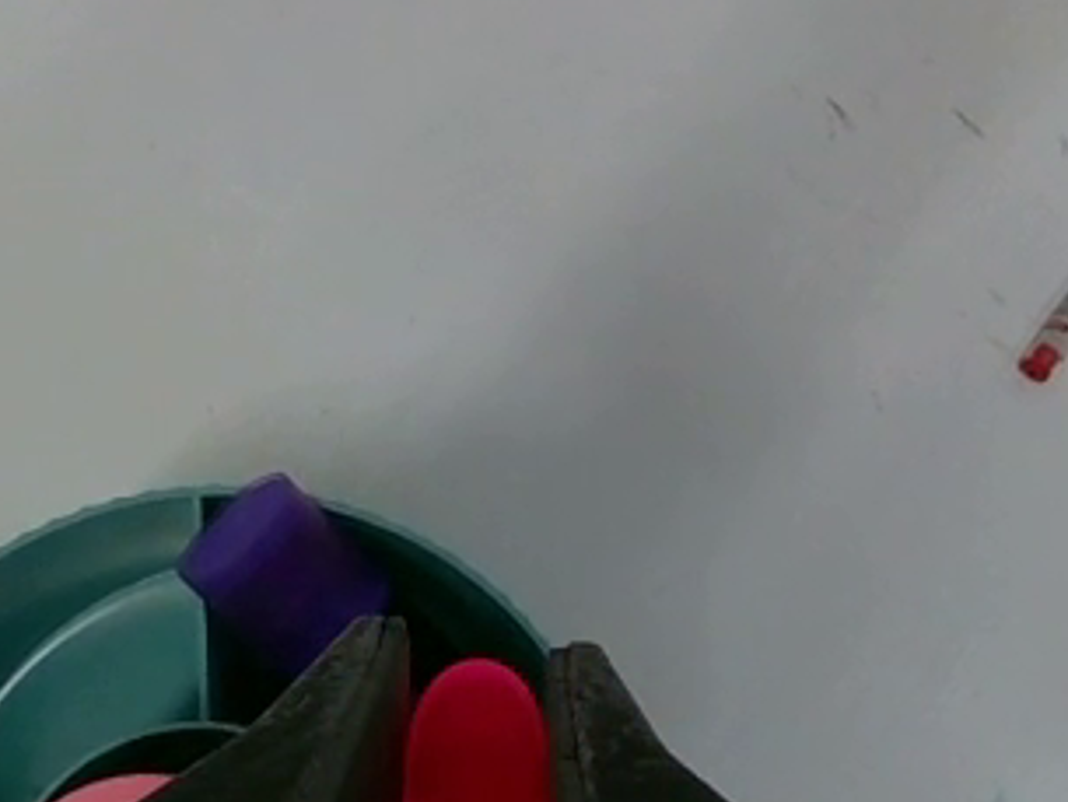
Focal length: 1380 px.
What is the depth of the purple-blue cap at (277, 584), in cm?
24.4
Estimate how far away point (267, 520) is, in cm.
23.5
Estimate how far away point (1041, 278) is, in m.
0.379
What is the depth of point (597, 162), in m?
0.373
